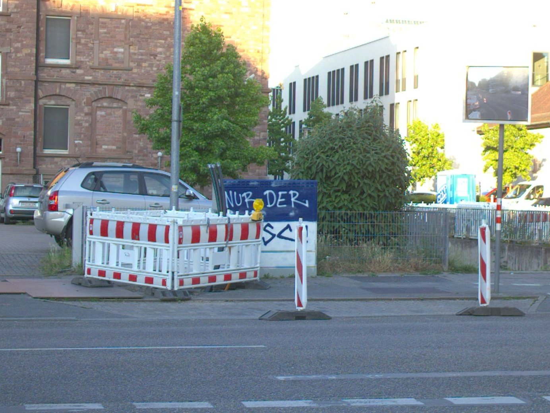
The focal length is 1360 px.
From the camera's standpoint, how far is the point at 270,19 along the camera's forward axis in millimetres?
60622

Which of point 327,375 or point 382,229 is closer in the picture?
point 327,375

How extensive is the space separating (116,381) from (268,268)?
34.9 ft

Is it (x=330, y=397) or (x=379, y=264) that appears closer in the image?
(x=330, y=397)

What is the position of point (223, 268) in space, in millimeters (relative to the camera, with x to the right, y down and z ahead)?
(-736, 889, 19756)

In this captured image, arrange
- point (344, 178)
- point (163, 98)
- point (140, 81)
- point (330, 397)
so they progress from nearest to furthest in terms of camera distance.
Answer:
point (330, 397), point (344, 178), point (163, 98), point (140, 81)

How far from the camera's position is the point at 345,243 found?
25031 mm

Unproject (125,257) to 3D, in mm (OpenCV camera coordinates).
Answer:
(-2200, 741, 20084)

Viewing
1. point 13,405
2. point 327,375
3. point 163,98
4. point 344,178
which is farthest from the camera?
point 163,98

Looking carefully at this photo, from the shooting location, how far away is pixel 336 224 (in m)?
25.3

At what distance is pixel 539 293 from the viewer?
20.8 meters

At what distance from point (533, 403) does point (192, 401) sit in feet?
7.57

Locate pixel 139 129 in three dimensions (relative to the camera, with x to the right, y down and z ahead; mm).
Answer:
(-5908, -3348, 59411)

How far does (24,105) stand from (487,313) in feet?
139

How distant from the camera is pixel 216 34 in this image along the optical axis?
52.7m

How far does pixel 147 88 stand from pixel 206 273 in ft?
133

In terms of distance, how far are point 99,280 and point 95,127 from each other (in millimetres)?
39237

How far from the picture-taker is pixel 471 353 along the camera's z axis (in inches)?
493

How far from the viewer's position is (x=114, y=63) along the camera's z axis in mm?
59033

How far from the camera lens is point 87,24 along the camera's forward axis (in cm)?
5869

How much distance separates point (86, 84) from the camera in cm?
5871

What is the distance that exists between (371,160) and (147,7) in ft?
117

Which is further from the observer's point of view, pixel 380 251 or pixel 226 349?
pixel 380 251
